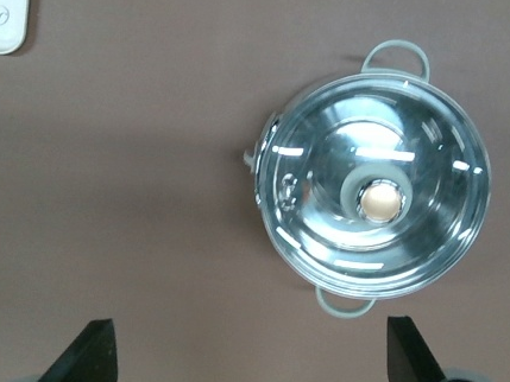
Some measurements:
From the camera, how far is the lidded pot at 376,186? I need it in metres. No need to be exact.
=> 0.42 m
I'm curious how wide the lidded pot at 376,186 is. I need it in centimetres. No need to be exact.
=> 24 cm
